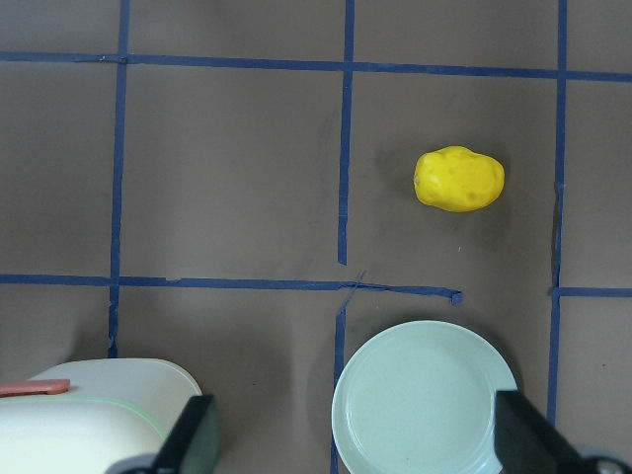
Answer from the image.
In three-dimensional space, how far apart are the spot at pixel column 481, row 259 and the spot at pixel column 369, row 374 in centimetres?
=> About 17.5 cm.
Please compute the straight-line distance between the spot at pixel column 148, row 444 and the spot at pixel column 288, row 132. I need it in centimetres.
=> About 32.3 cm.
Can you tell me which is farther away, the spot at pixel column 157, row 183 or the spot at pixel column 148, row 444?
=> The spot at pixel column 157, row 183.
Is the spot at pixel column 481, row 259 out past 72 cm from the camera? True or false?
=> False.
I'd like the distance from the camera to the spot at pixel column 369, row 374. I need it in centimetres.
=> About 49.0 cm.
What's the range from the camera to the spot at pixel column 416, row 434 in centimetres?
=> About 49.5 cm.
